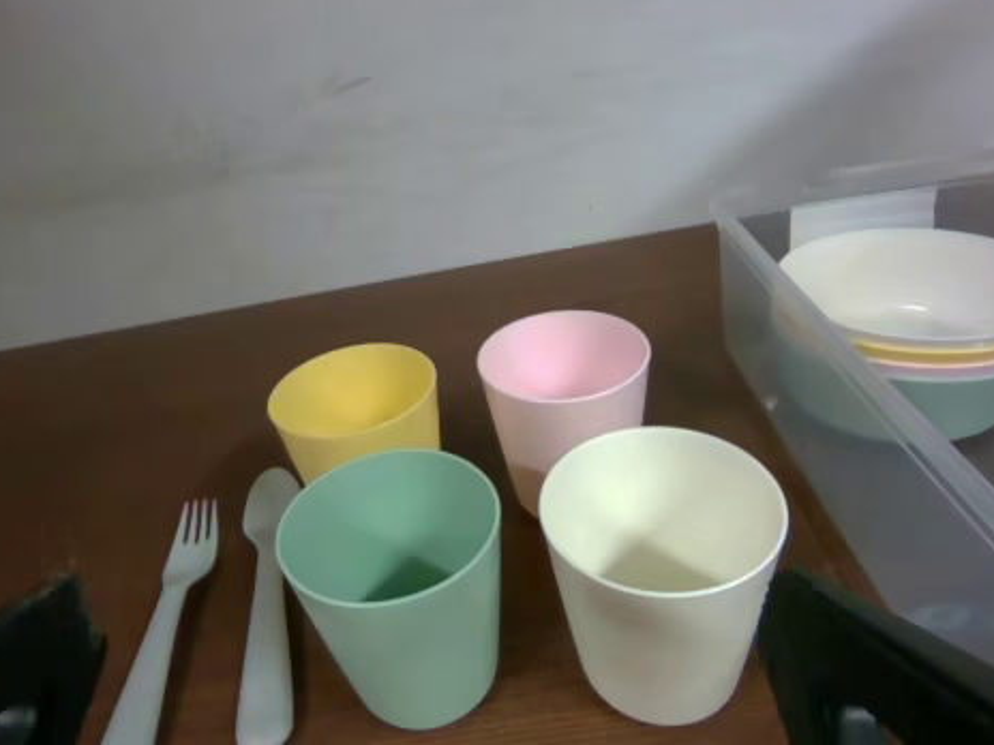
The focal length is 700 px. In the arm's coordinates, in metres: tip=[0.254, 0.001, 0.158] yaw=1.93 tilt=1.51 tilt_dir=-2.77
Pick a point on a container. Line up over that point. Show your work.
Container: at (975, 519)
Going straight down, the gripper lands: below the image
Error right in the image ~ 0.140 m
Error up in the image ~ 0.079 m
Image right, in the arm's axes = (cos(yaw), sin(yaw)) = (cos(1.93), sin(1.93)) = (-0.352, 0.936)
Image up, in the arm's axes = (-sin(yaw), cos(yaw)) = (-0.936, -0.352)
Move = error right * image right + error up * image up = 0.140 * (-0.352, 0.936) + 0.079 * (-0.936, -0.352) = (-0.123, 0.103) m
New position = tip + move = (0.254, 0.001) + (-0.123, 0.103) = (0.131, 0.104) m
Distance to move = sqrt((-0.123)**2 + 0.103**2) = 0.160 m
Lined up before moving (within 0.02 m)? 0.160 >= 0.02, so no
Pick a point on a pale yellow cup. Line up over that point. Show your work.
Pale yellow cup: at (352, 403)
Going straight down, the gripper lands: below the image
Error right in the image ~ -0.061 m
Error up in the image ~ 0.230 m
Image right, in the arm's axes = (cos(yaw), sin(yaw)) = (cos(1.93), sin(1.93)) = (-0.352, 0.936)
Image up, in the arm's axes = (-sin(yaw), cos(yaw)) = (-0.936, -0.352)
Move = error right * image right + error up * image up = -0.061 * (-0.352, 0.936) + 0.230 * (-0.936, -0.352) = (-0.194, -0.138) m
New position = tip + move = (0.254, 0.001) + (-0.194, -0.138) = (0.060, -0.137) m
Distance to move = sqrt((-0.194)**2 + (-0.138)**2) = 0.238 m
Lined up before moving (within 0.02 m)? 0.238 >= 0.02, so no
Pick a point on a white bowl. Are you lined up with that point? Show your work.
White bowl: at (932, 287)
Going straight down, the gripper lands: below the image
Error right in the image ~ 0.250 m
Error up in the image ~ 0.274 m
Image right, in the arm's axes = (cos(yaw), sin(yaw)) = (cos(1.93), sin(1.93)) = (-0.352, 0.936)
Image up, in the arm's axes = (-sin(yaw), cos(yaw)) = (-0.936, -0.352)
Move = error right * image right + error up * image up = 0.250 * (-0.352, 0.936) + 0.274 * (-0.936, -0.352) = (-0.344, 0.138) m
New position = tip + move = (0.254, 0.001) + (-0.344, 0.138) = (-0.090, 0.139) m
Distance to move = sqrt((-0.344)**2 + 0.138**2) = 0.371 m
Lined up (within 0.02 m)? 0.371 >= 0.02, so no
